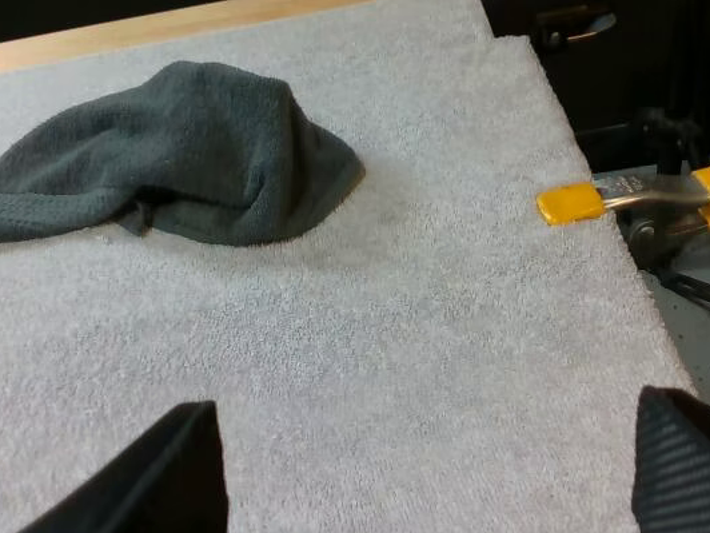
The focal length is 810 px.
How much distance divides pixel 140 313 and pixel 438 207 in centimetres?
17.3

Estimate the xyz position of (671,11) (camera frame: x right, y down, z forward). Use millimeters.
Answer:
(363, -292, 924)

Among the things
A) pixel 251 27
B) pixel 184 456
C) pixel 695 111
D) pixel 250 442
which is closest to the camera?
pixel 184 456

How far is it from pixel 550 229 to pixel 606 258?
3.5 centimetres

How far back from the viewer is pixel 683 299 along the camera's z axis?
3.627 feet

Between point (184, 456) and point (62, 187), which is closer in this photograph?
point (184, 456)

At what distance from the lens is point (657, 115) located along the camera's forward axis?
930mm

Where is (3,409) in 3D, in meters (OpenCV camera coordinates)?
(-0.169, 0.069, 0.402)

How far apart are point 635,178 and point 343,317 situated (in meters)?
0.188

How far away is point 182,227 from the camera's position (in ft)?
1.556

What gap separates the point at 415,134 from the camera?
0.509 m

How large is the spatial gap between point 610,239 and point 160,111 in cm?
26.5

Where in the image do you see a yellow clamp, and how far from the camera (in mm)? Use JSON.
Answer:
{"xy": [670, 195], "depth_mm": 453}

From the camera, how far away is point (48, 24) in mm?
871

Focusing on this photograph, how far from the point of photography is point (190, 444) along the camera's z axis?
0.100 m

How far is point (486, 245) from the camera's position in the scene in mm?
438

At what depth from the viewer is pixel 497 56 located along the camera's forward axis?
54.1 cm

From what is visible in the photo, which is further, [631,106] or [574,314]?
[631,106]
